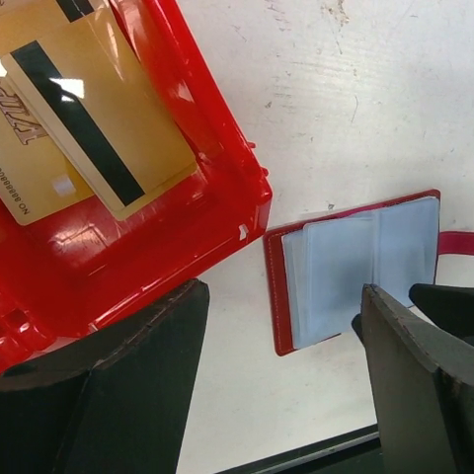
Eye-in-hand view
Give me the range from the camera to the bright red compartment tray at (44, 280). Answer in a sentence.
From the viewpoint of this photo, the bright red compartment tray is 209 mm away.
Which side of the fingers is the bright red compartment tray on, and how far over? Answer in a sentence.
The lateral move that lines the hand up with the bright red compartment tray is 120 mm to the left.
